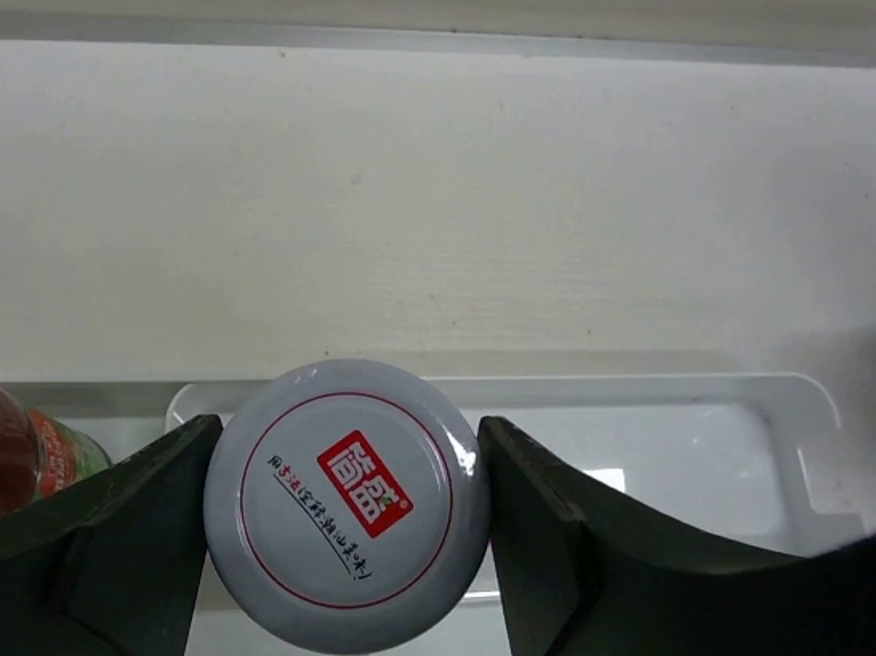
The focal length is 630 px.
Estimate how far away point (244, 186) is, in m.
0.298
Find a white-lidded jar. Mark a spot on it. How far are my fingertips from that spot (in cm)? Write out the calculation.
Where the fingertips would meet: pixel (349, 432), depth ≈ 14.9 cm
White-lidded jar: pixel (346, 504), depth ≈ 13.2 cm
Ahead = object depth − fingertip depth = 13.2 − 14.9 = -1.7 cm
Right of the fingertips ≈ 0.0 cm
Down from the fingertips ≈ 1.3 cm
Total distance = √(ahead² + right² + down²) = √((-1.7)² + 0.0² + 1.3²) = 2.1 cm
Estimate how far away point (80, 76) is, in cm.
30.7
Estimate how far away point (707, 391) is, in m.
0.284
